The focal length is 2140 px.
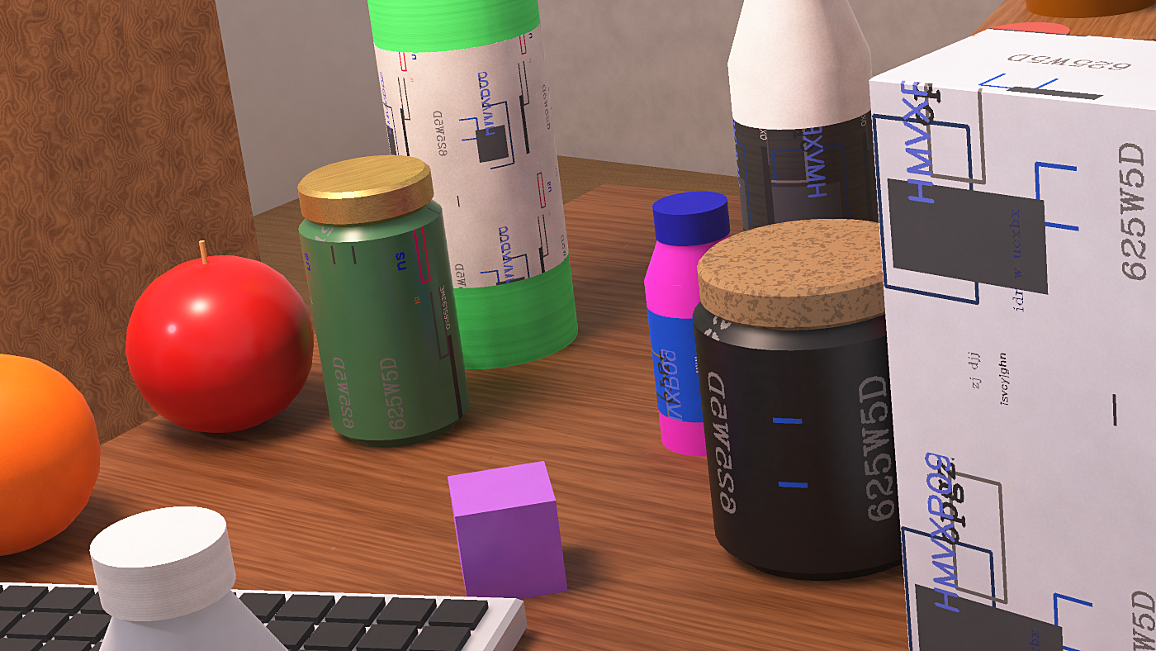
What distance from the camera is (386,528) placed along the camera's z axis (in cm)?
83.9

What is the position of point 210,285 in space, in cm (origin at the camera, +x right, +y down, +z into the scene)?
(-15.7, -1.7, 91.9)

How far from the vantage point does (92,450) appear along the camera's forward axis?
0.848m

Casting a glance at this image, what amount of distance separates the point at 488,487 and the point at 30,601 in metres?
0.170

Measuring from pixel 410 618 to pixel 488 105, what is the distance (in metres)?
0.294

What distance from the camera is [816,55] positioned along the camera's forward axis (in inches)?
34.45

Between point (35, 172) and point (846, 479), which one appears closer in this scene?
point (846, 479)

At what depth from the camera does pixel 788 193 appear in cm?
89.4

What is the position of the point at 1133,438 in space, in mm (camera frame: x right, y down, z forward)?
(154, 31, 593)

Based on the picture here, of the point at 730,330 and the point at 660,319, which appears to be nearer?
the point at 730,330

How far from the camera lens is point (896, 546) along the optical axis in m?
0.749

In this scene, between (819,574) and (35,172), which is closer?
(819,574)

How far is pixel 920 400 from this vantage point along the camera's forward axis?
0.642 m

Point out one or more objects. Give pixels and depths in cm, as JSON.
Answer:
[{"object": "jar", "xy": [382, 300], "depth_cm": 88.5}]

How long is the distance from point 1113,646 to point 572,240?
0.571 meters

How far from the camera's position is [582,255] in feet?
3.699

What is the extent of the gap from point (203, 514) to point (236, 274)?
45.4cm

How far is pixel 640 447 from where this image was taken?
0.884 meters
